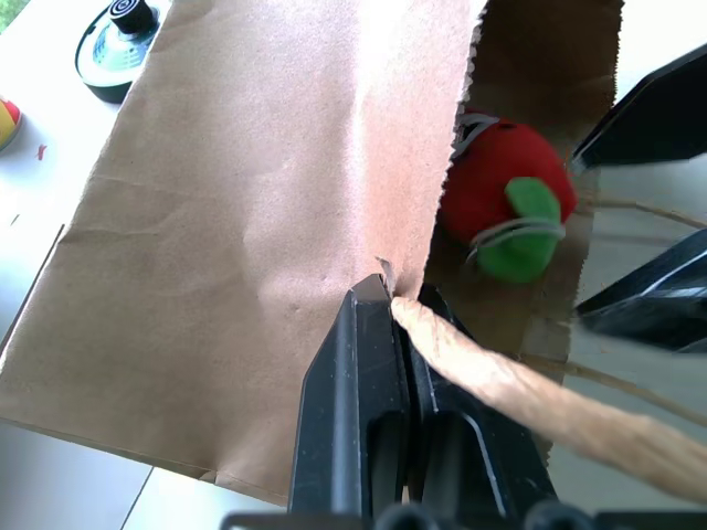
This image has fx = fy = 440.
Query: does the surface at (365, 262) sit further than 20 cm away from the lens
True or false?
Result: false
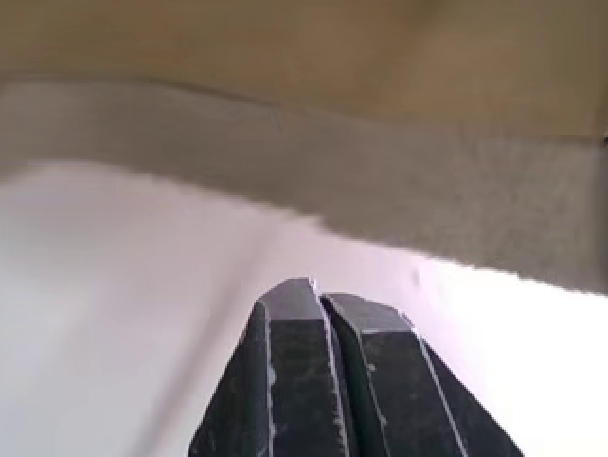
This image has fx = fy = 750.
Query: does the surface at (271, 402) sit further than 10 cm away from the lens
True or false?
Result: false
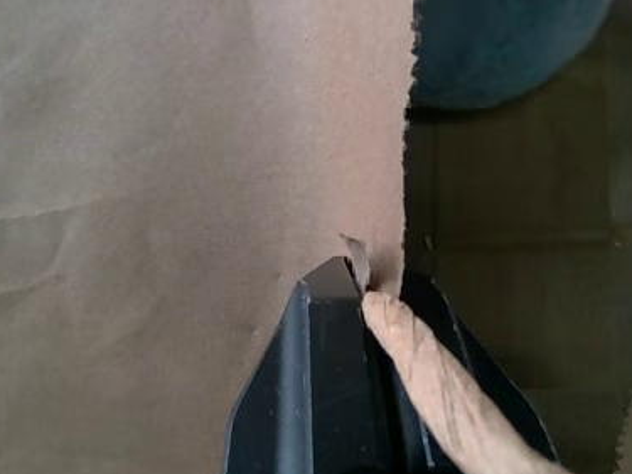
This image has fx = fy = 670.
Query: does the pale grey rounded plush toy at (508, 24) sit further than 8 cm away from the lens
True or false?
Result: true
